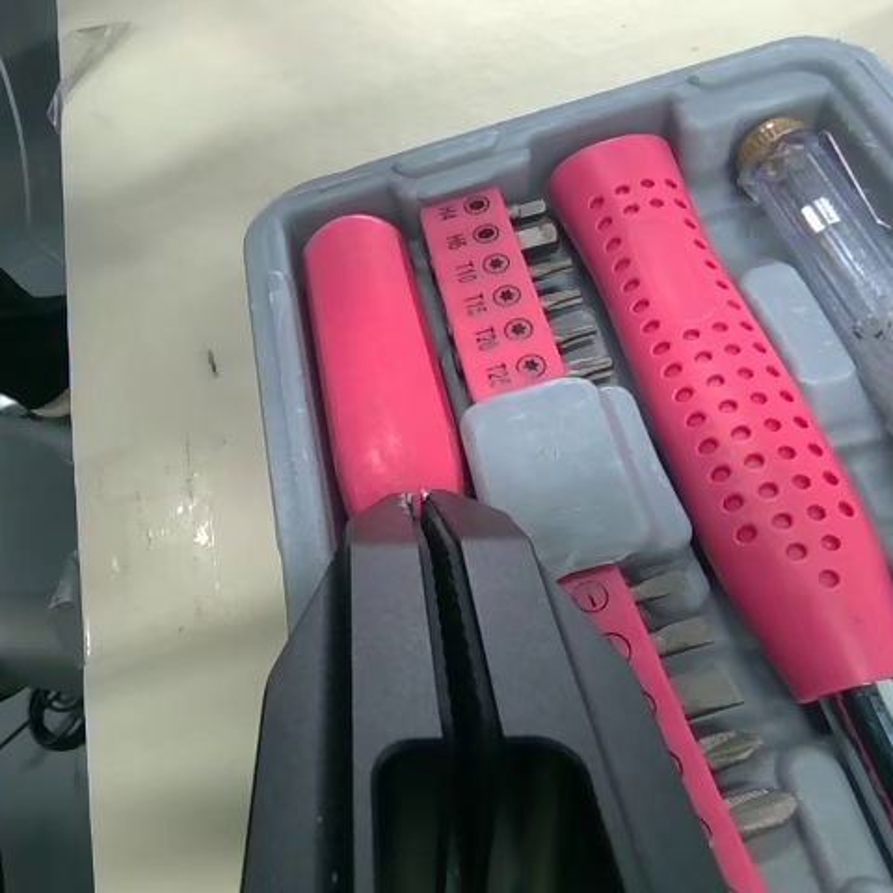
Checking: how far is the smooth pink handle located at column 378, row 352 from my camera right now?
About 5 inches

what's the real distance the smooth pink handle located at column 378, row 352 to the dotted pink handle located at column 715, row 371
About 2 inches

What does the dotted pink handle located at column 715, row 371 measure lengthwise?
About 4 inches

